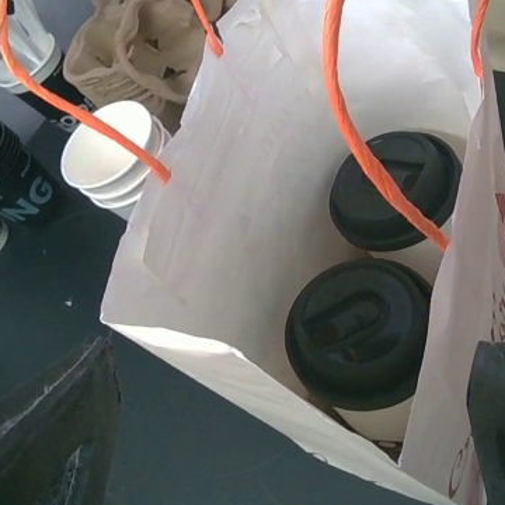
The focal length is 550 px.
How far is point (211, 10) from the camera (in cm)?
61.9
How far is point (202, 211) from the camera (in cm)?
25.4
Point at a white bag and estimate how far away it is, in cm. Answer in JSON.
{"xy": [254, 166], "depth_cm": 30.0}
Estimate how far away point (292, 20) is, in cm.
31.0
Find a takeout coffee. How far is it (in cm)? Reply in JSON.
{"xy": [358, 333], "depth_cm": 29.0}
